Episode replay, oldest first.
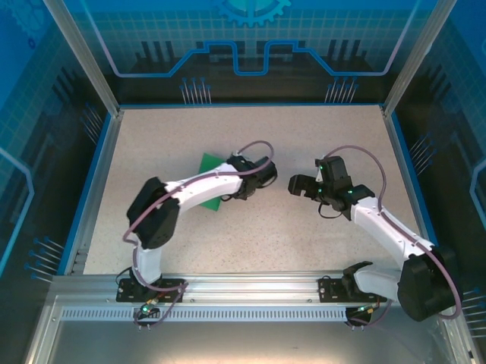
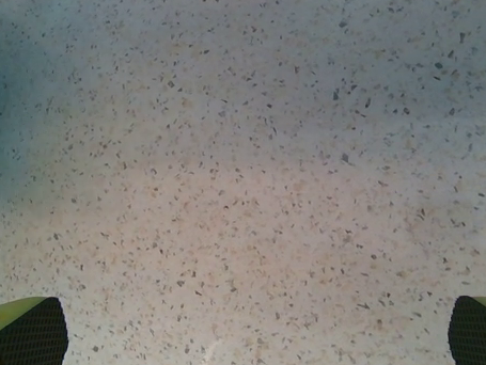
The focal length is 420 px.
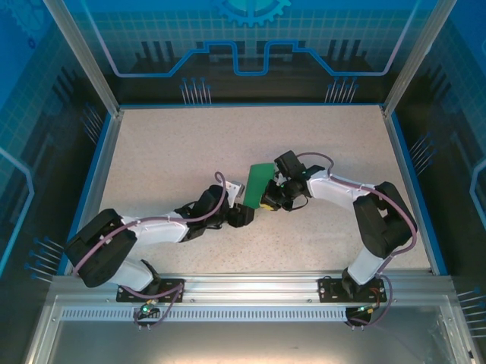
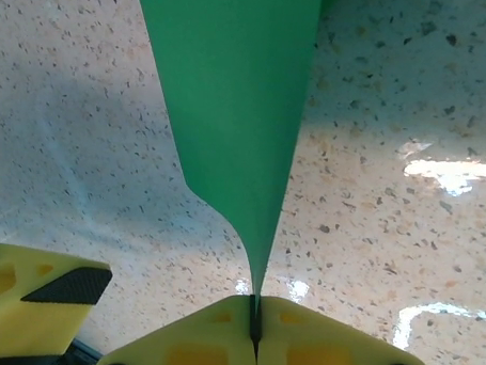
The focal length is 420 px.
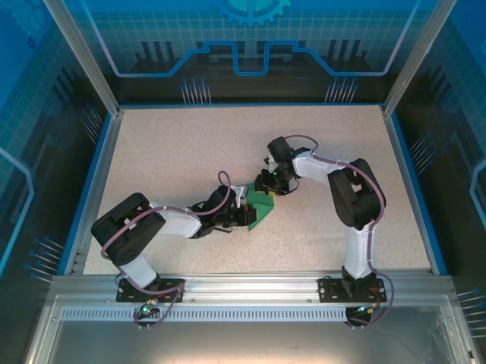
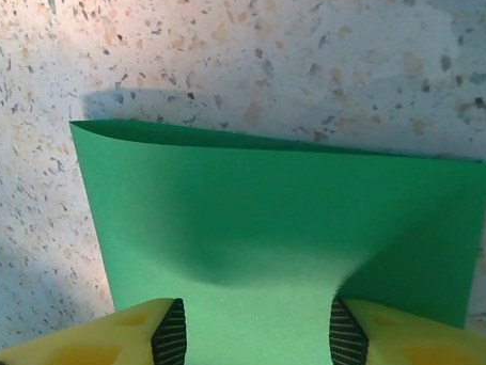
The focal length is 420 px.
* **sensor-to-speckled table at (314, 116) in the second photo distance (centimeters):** 21
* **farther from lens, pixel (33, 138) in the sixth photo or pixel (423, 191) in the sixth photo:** pixel (33, 138) in the sixth photo
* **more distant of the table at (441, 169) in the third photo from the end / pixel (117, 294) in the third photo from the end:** pixel (117, 294) in the third photo from the end
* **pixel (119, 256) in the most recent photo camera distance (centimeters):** 12
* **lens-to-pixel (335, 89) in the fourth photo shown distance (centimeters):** 11
